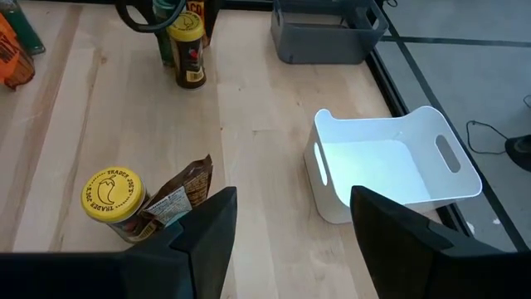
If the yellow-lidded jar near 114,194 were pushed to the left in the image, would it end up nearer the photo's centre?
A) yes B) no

B) no

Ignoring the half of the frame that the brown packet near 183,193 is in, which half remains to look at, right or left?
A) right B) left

A) right

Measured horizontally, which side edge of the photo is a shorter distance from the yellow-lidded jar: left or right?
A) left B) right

A) left

